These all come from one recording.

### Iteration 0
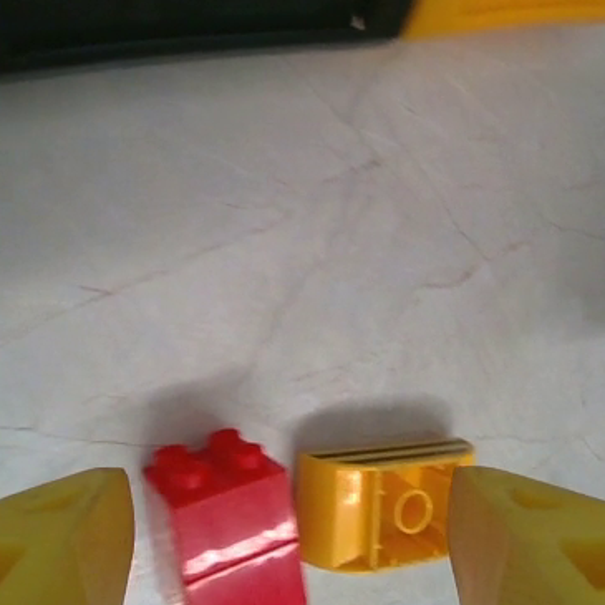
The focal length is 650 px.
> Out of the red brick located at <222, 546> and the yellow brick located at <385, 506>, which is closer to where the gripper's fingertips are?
red brick

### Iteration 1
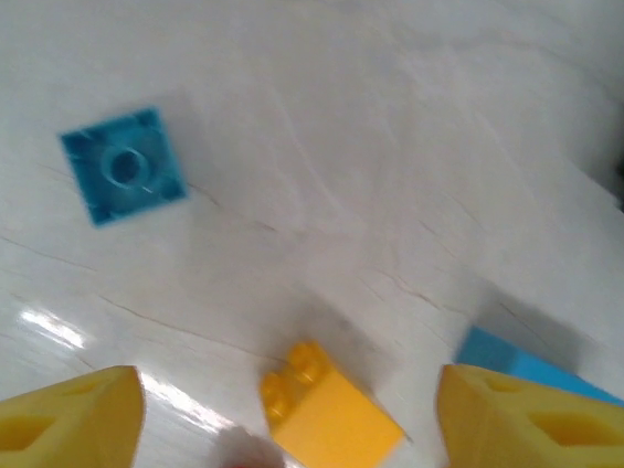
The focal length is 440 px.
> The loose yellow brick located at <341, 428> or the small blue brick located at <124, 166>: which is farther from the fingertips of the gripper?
small blue brick
